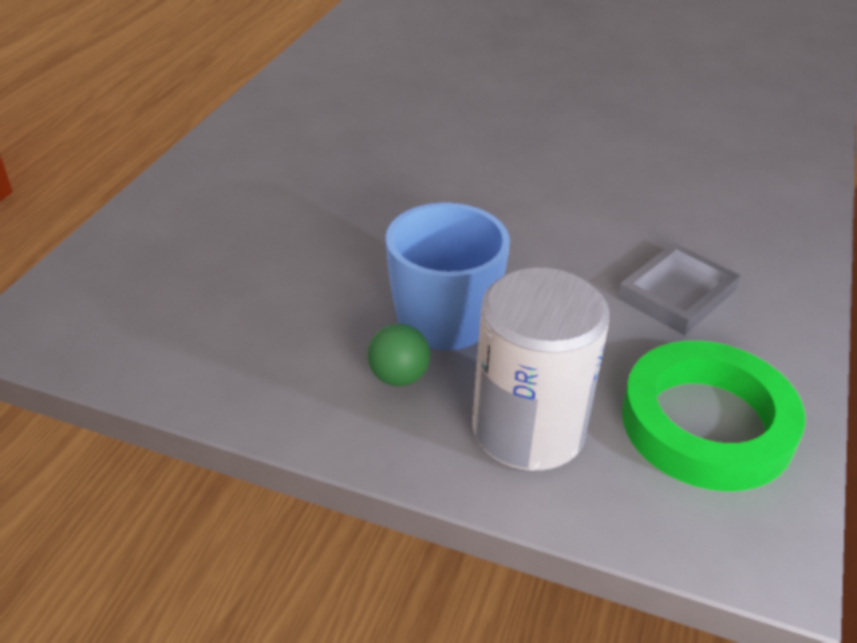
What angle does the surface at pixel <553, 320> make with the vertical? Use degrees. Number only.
90
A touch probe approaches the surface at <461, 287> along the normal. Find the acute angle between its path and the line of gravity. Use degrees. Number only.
87
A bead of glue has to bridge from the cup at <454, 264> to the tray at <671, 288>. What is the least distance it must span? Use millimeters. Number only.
99
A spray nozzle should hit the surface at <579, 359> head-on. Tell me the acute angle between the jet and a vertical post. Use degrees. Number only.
90
